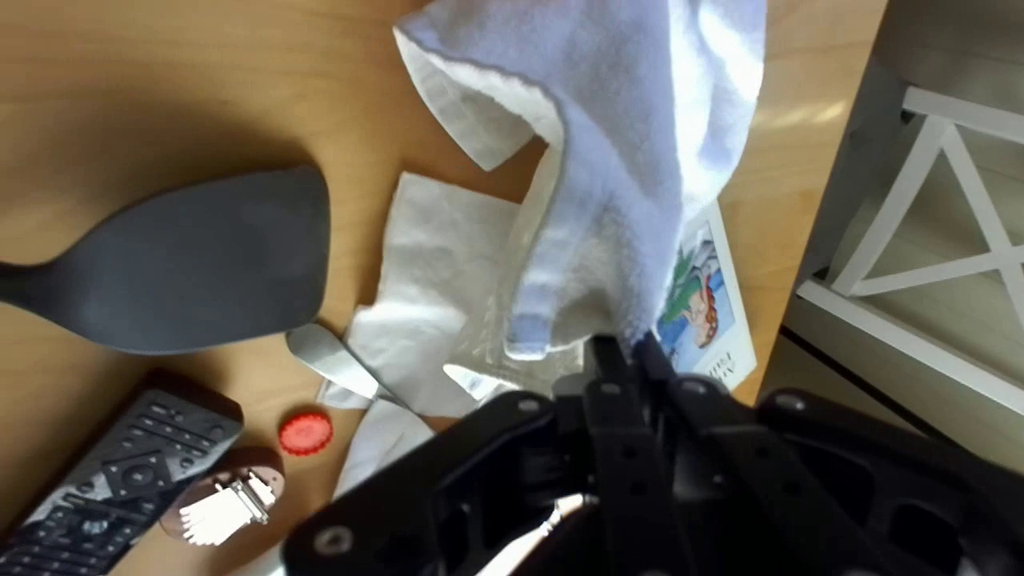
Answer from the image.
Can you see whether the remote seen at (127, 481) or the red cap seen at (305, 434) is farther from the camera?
The red cap.
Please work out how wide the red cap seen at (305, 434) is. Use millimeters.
Around 33 mm.
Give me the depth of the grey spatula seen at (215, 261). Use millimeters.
Around 273 mm.
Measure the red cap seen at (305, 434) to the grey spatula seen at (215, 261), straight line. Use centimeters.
Around 13.9 cm.
